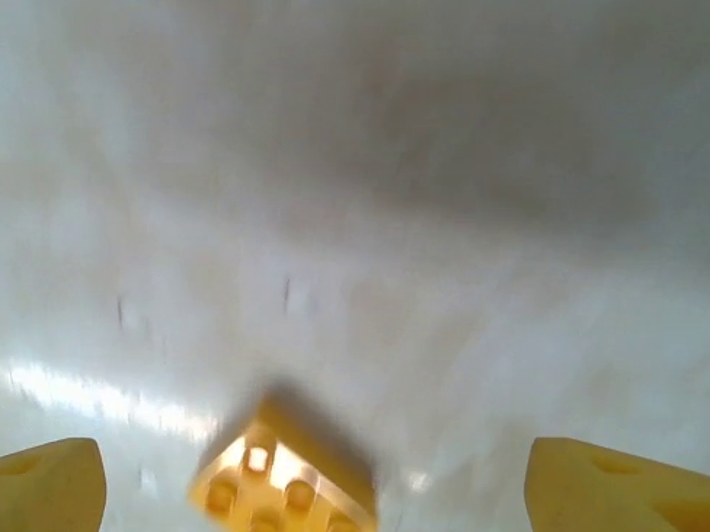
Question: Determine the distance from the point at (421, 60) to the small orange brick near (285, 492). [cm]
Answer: roughly 12.7 cm

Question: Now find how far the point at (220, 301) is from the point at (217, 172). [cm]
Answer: roughly 3.9 cm

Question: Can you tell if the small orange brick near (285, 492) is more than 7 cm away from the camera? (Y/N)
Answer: Y

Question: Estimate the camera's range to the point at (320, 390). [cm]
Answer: roughly 17.7 cm

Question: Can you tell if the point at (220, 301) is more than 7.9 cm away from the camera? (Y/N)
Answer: Y

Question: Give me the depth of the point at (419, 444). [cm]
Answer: roughly 18.1 cm

